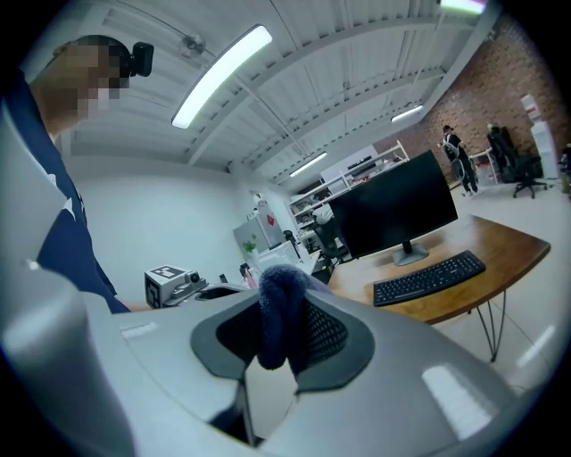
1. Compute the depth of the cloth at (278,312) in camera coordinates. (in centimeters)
Roughly 7.8 centimeters.
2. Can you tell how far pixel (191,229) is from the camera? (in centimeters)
153.5 centimeters, roughly.
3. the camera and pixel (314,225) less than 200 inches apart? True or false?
True.
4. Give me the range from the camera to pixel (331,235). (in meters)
Maybe 2.074 meters.
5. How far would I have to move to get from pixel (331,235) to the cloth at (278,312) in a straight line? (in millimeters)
2128 millimeters
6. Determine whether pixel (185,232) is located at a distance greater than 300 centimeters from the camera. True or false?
False.
